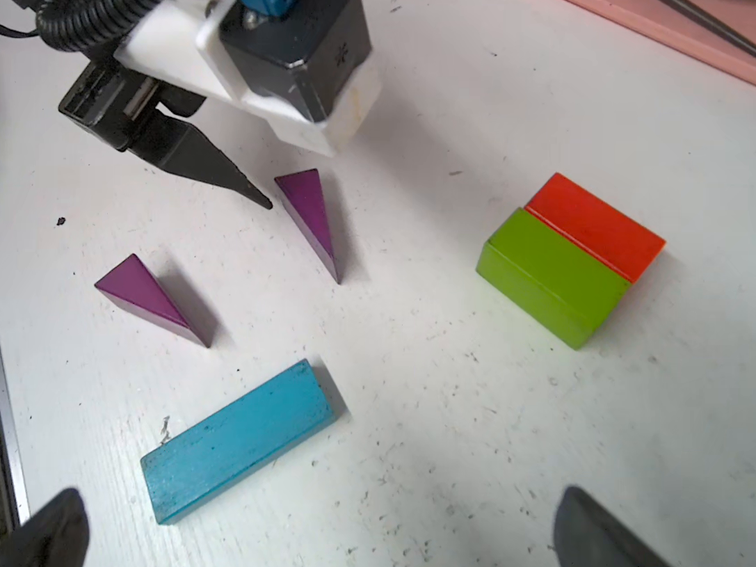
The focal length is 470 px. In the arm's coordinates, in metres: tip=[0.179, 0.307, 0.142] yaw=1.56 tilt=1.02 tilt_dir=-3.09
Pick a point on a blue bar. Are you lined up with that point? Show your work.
Blue bar: at (236, 442)
Where the gripper would land if lowered vertically: (352, 537)
Error right in the image ≈ -0.052 m
Error up in the image ≈ 0.034 m
Image right, in the arm's axes = (cos(yaw), sin(yaw)) = (cos(1.56), sin(1.56)) = (0.011, 1.000)
Image up, in the arm's axes = (-sin(yaw), cos(yaw)) = (-1.000, 0.011)
Move = error right × image right + error up × image up = -0.052 × (0.011, 1.000) + 0.034 × (-1.000, 0.011) = (-0.035, -0.052) m
Goal = tip + move = (0.179, 0.307) + (-0.035, -0.052) = (0.144, 0.255) m
Length of the move = √((-0.035)² + (-0.052)²) = 0.063 m
Lined up (within 0.02 m)? 0.063 ≥ 0.02, so no
